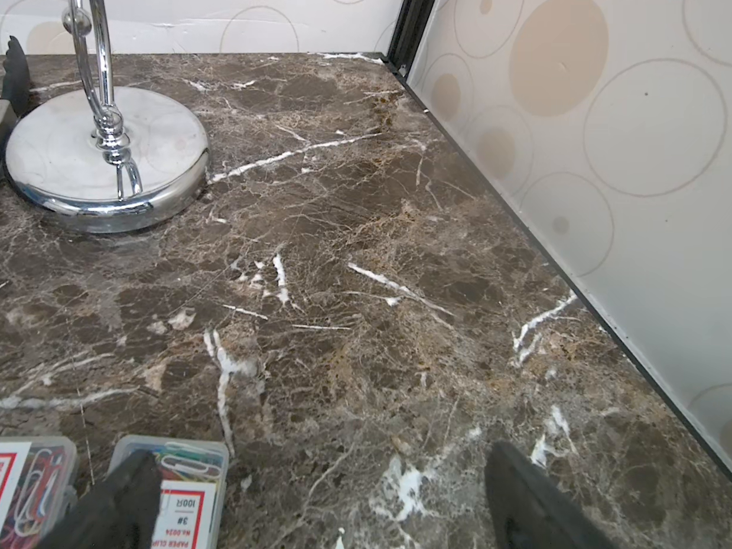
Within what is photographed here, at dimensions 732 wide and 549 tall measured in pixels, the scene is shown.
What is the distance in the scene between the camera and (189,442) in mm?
188

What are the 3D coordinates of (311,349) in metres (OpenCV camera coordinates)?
(-0.037, 0.044, 0.257)

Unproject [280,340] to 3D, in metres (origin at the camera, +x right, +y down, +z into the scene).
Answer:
(-0.056, 0.039, 0.254)

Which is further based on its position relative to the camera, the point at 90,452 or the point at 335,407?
the point at 335,407

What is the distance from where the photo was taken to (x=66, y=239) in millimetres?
247

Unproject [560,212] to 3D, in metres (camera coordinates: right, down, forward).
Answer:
(0.201, -0.063, 0.439)

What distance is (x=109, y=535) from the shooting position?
0.074m

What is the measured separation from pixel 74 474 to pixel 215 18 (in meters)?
0.449

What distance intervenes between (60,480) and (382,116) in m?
0.398

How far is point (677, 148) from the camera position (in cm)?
34.3

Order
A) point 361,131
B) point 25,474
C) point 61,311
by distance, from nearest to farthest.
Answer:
point 25,474 < point 61,311 < point 361,131

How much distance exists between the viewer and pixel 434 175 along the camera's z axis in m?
0.398

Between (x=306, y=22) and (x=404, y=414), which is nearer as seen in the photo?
(x=404, y=414)

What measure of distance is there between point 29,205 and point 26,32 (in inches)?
9.54

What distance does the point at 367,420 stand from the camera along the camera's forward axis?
0.797 feet

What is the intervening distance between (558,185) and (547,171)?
1.9 cm

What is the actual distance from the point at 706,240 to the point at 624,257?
6.2 centimetres

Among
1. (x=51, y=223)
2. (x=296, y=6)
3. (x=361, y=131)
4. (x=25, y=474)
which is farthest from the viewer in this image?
(x=296, y=6)

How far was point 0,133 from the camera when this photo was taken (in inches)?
10.05

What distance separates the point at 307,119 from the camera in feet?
1.302

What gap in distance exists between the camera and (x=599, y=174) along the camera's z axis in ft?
1.305

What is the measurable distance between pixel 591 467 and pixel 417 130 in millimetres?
319
